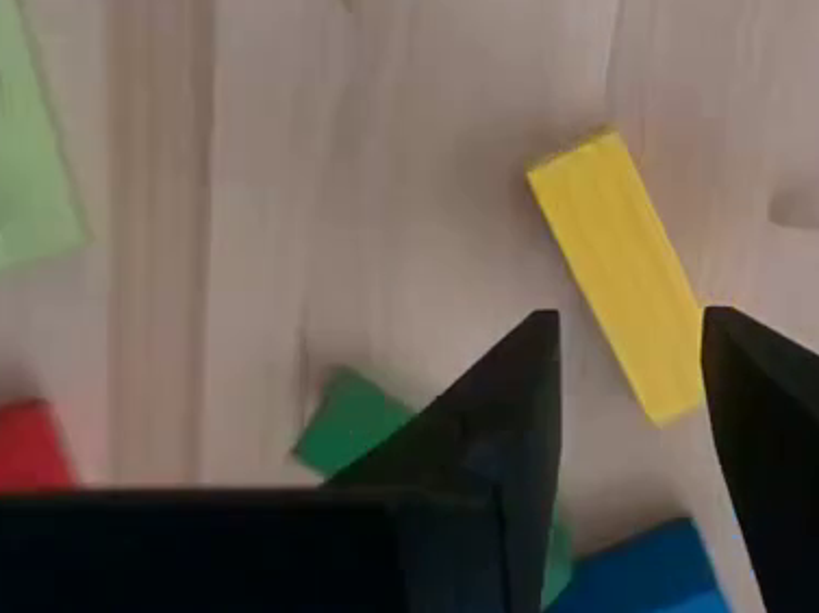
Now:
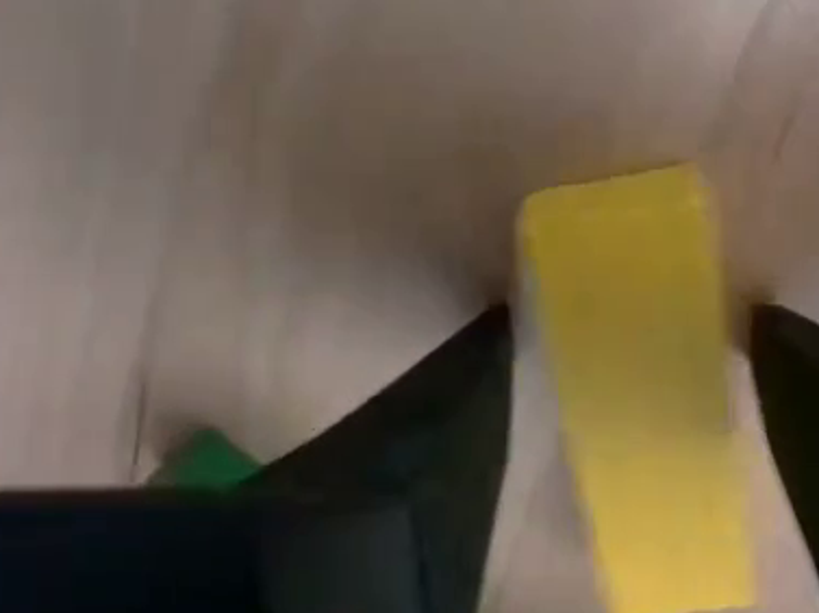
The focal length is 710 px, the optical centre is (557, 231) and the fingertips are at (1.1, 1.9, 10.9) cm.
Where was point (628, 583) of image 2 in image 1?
[647, 391]
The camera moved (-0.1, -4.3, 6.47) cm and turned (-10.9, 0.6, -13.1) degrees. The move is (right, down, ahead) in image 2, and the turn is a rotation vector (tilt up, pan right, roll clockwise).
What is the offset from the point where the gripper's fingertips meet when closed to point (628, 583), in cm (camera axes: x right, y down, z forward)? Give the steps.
In image 1: (647, 391)
Lens distortion: small
Without the rotation = (647, 391) rotated by (10.9, -0.6, 13.1) degrees = (615, 269)
Parallax in y = 269 - 583 = -314 px
Pixels from centre = 269 - 231 = 38 px
Depth = (focal length * move down - pixels from centre * move ahead) / parallax = (710 * (-4.3) - 38 * 6.47) / (-314) = (-3053 - 245.86) / (-314) = -3298.86 / (-314) = 10.5 cm
Right of the camera = (x - centre x) * depth / focal length = (628 - 557) * 10.5 / 710 = 1.1 cm
Down from the camera = (y - centre y) * depth / focal length = (583 - 231) * 10.5 / 710 = 5.2 cm
Offset = (right, down, depth) - fingertips = (1.1, 5.2, 10.5) - (1.1, 1.9, 10.9) = (0.0, 3.3, -0.4) cm
Between the fingers? no
